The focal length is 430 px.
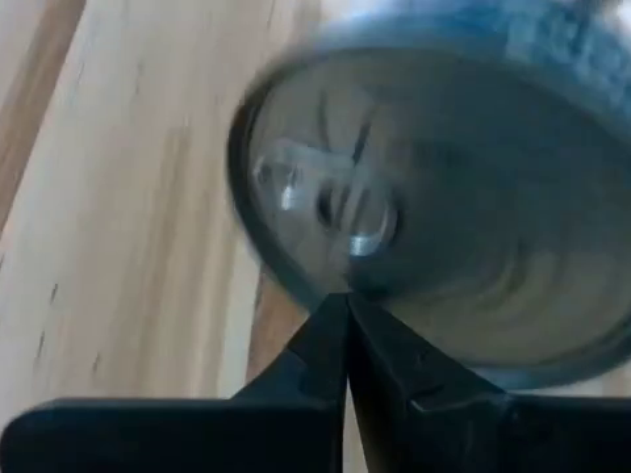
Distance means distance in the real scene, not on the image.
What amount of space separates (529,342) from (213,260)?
0.097m

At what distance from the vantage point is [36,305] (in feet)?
0.435

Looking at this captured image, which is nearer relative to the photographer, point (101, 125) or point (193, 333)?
point (193, 333)

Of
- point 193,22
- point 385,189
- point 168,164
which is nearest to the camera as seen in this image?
point 385,189

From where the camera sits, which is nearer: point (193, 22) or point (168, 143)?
point (168, 143)

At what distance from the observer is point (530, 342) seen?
0.388 ft

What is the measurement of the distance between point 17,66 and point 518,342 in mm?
206

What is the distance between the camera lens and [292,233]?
0.123 m

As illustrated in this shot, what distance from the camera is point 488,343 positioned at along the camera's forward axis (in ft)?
0.393

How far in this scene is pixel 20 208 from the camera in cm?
14.4

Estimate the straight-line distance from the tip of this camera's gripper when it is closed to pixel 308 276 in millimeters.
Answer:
20

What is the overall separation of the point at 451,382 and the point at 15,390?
127 millimetres

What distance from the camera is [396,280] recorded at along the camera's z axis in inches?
4.75

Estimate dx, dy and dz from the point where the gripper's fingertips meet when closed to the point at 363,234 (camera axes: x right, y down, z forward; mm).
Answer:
(5, -21, 10)

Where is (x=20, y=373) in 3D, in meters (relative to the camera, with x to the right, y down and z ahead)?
(-0.088, 0.041, 0.125)

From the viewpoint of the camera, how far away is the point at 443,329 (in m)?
0.121

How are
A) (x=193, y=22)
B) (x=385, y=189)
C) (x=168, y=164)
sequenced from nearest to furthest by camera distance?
(x=385, y=189) < (x=168, y=164) < (x=193, y=22)

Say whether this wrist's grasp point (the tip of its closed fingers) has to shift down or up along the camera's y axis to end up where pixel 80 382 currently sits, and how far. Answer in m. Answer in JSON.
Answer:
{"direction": "down", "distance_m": 0.023}

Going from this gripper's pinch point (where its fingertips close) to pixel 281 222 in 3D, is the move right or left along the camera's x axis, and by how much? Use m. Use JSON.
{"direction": "left", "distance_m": 0.018}

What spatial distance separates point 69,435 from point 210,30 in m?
0.172

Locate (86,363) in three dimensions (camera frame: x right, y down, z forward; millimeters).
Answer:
(-69, 38, 126)

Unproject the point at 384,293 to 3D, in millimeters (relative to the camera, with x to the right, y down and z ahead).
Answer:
(19, 16, 121)

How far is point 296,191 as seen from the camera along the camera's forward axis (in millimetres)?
120

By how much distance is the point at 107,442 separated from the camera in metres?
0.035

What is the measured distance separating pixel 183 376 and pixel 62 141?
98 mm

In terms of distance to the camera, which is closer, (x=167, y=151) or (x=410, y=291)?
(x=410, y=291)

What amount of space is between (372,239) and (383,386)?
0.181 ft
